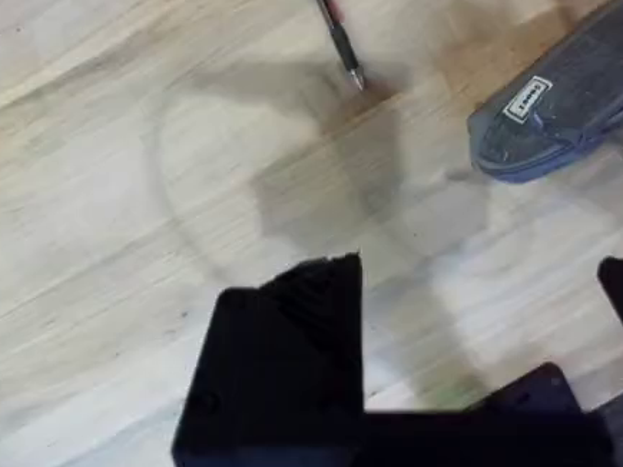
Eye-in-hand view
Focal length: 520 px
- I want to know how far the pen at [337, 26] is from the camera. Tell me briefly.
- About 41.2cm.
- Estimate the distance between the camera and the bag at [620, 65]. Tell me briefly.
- Approximately 35.5cm.
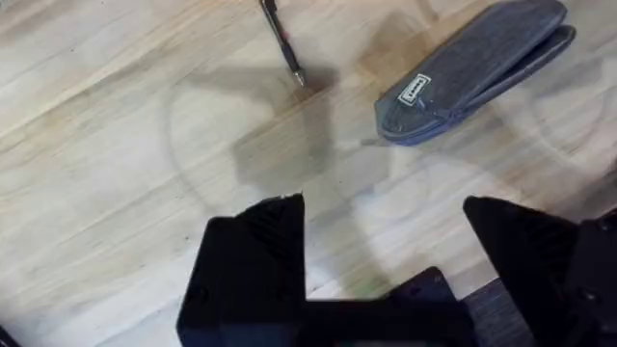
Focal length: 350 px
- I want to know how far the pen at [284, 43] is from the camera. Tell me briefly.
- About 41.4cm.
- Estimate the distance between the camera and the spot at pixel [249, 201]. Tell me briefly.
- Approximately 45.0cm.
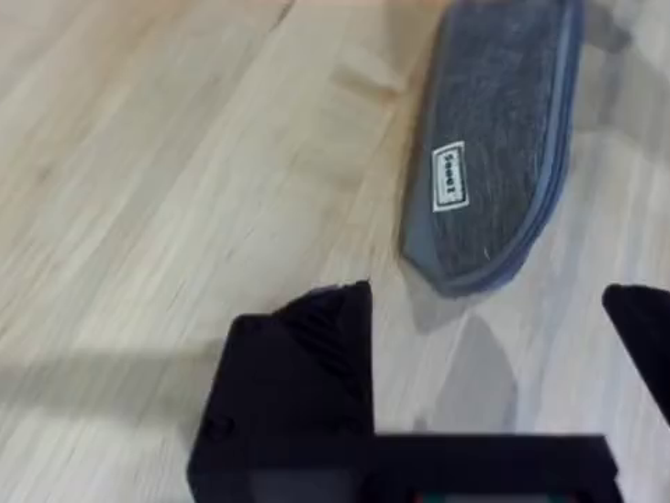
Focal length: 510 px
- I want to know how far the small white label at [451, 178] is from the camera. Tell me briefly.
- About 28.0cm.
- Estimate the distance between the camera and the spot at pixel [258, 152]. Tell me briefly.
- Approximately 30.1cm.
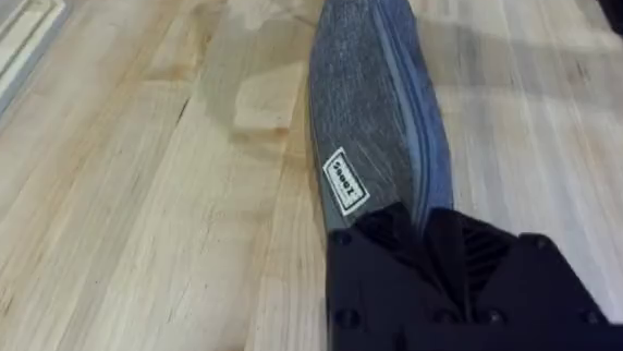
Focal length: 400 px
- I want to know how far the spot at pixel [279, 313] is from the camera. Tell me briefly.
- About 23.3cm.
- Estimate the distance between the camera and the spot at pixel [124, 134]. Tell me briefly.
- Approximately 31.6cm.
